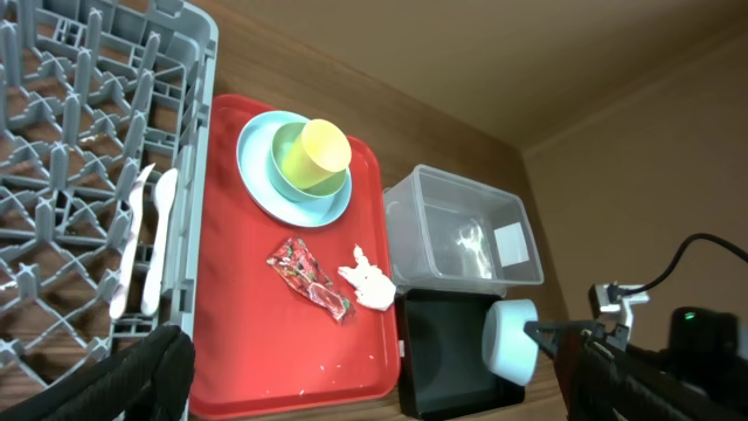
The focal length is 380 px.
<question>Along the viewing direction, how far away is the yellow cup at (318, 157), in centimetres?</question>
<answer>48 cm.</answer>
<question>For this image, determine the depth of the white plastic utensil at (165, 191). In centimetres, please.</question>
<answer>40 cm.</answer>
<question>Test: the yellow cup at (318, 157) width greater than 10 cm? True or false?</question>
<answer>False.</answer>
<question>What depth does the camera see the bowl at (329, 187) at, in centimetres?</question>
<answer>53 cm.</answer>
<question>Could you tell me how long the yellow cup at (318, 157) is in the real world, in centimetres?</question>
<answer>10 cm.</answer>
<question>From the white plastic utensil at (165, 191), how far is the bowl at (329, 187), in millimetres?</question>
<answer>207 mm.</answer>
